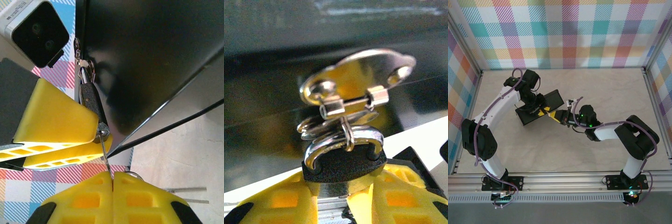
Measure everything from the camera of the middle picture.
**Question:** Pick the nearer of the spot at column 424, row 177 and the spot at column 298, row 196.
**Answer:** spot at column 298, row 196

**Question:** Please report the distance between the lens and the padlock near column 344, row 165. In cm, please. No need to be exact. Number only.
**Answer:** 7

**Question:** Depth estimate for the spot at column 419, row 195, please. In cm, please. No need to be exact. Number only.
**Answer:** 7

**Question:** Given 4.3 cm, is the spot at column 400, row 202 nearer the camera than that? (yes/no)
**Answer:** no

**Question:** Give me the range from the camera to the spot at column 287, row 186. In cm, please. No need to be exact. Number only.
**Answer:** 7

